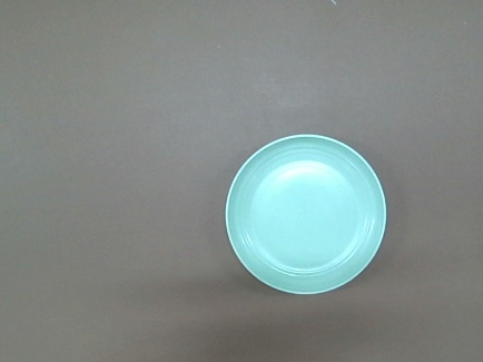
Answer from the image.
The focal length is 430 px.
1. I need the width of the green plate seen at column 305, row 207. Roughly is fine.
20 centimeters
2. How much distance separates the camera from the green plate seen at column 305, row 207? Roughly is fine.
55 centimeters
